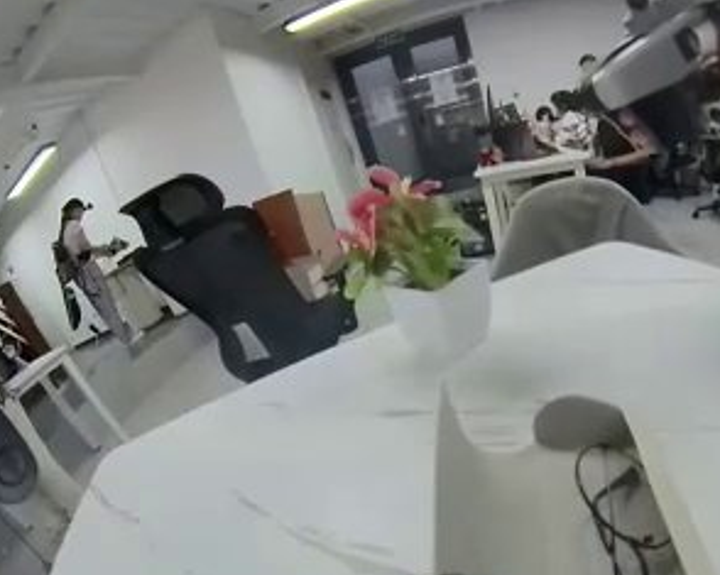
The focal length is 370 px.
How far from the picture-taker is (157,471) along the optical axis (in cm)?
30.0

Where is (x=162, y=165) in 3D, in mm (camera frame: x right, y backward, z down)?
(-2015, -3759, -1327)

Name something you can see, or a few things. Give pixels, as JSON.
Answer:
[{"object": "glasses", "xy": [625, 507]}]

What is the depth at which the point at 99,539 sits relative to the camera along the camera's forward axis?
240 millimetres

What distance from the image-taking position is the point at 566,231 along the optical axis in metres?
0.767

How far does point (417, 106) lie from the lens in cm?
518.9

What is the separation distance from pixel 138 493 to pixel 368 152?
5785 mm

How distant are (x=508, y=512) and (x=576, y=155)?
7.306 ft

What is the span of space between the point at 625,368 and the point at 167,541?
0.351 meters

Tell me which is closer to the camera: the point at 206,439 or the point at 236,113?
the point at 206,439

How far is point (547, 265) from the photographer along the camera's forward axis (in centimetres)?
42.1

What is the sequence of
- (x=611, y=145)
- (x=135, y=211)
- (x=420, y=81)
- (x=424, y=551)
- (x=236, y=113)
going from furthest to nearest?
1. (x=420, y=81)
2. (x=236, y=113)
3. (x=611, y=145)
4. (x=135, y=211)
5. (x=424, y=551)

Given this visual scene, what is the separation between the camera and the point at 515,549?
0.121 meters

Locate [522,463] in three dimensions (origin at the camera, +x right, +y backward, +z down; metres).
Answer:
(0.086, -0.165, 0.091)

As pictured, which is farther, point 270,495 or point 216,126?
point 216,126

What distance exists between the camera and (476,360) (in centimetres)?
28.0

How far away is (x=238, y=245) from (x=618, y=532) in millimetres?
1161

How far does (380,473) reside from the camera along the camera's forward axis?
202mm
